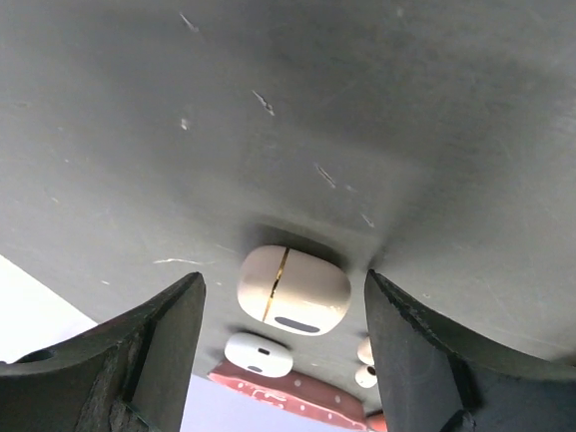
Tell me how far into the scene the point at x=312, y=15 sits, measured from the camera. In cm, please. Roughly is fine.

about 7 centimeters

